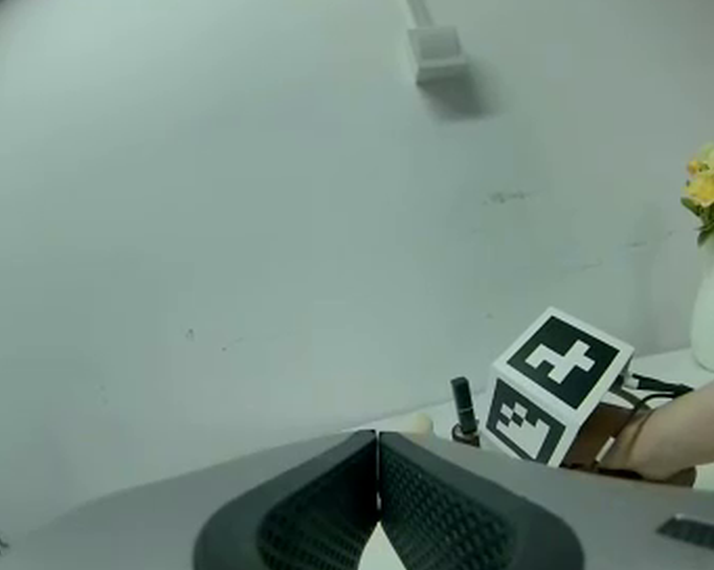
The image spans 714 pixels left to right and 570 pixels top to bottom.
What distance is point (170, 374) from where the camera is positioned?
1.699 ft

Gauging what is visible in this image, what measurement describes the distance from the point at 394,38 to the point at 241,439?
2.490ft

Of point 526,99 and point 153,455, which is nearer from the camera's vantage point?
point 526,99

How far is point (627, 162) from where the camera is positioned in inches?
18.53

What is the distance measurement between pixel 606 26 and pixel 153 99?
0.944m

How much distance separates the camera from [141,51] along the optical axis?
1.567 ft

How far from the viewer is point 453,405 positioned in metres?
0.493

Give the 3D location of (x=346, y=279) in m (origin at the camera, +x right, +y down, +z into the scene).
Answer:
(-0.017, -0.008, 0.499)

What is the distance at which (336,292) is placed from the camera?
0.501 metres

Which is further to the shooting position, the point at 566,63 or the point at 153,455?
the point at 153,455

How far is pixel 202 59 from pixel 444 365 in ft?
2.288

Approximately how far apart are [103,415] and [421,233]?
71.1 cm

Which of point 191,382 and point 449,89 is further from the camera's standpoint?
point 191,382

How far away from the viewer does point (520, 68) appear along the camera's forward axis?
46.4 centimetres

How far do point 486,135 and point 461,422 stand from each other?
0.452 metres

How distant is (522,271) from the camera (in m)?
0.490

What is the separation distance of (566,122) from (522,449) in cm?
57.2

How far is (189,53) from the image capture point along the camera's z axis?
47.7 cm

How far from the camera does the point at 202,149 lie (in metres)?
0.490

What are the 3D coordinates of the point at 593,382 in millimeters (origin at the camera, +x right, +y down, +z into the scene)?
(131, 55, 145)

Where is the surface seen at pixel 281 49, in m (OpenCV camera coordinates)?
(-0.138, -0.413, 0.474)
